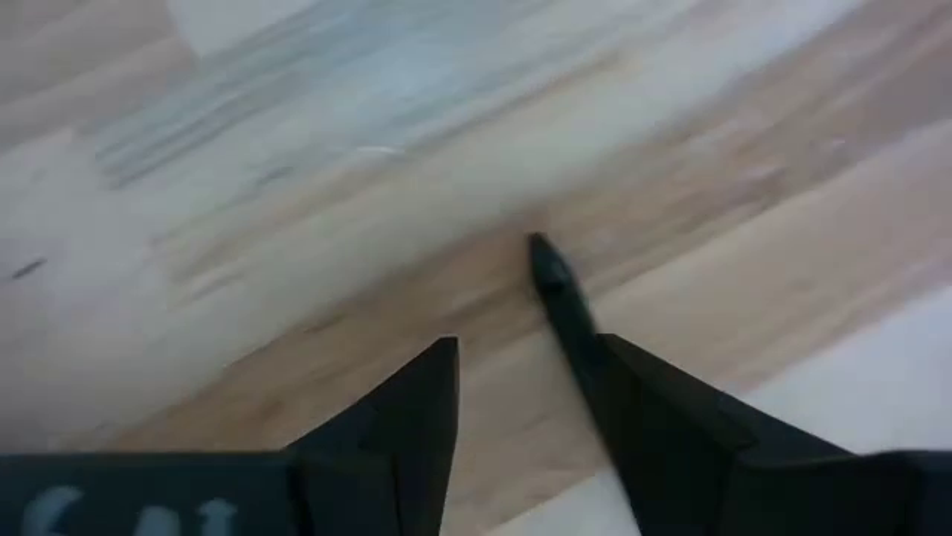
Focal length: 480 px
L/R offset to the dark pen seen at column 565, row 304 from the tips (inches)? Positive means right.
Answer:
+0.4
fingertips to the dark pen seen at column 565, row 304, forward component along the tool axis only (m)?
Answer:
0.012
